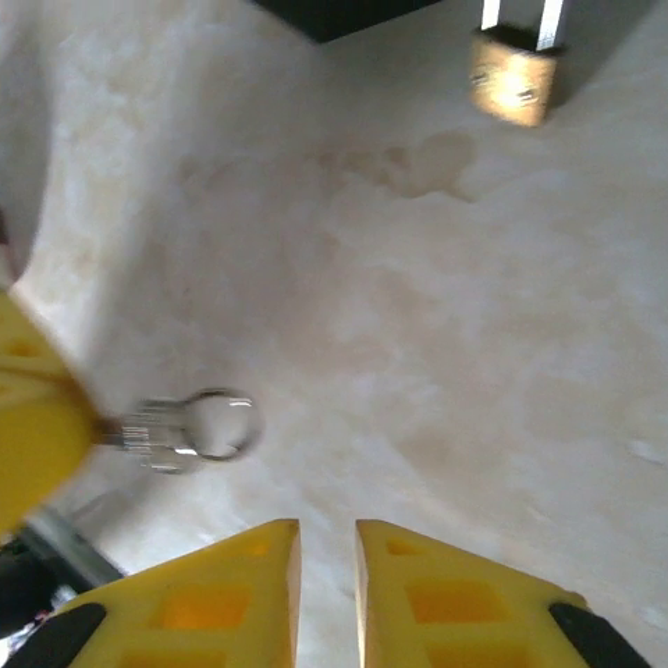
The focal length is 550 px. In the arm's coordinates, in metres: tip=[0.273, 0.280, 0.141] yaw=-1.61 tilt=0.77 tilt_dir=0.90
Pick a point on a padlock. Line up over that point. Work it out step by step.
Padlock: pixel (514, 59)
Going straight down, the gripper lands at: (548, 428)
Error right in the picture ≈ -0.003 m
Error up in the picture ≈ 0.122 m
Picture right, in the arm's axes = (cos(yaw), sin(yaw)) = (cos(-1.61), sin(-1.61)) = (-0.039, -0.999)
Picture up, in the arm's axes = (-sin(yaw), cos(yaw)) = (0.999, -0.039)
Move = error right × picture right + error up × picture up = -0.003 × (-0.039, -0.999) + 0.122 × (0.999, -0.039) = (0.122, -0.002) m
New position = tip + move = (0.273, 0.280) + (0.122, -0.002) = (0.395, 0.278) m
Distance to move = √(0.122² + (-0.002)²) = 0.122 m
Already lined up (within 0.02 m)? 0.122 ≥ 0.02, so no
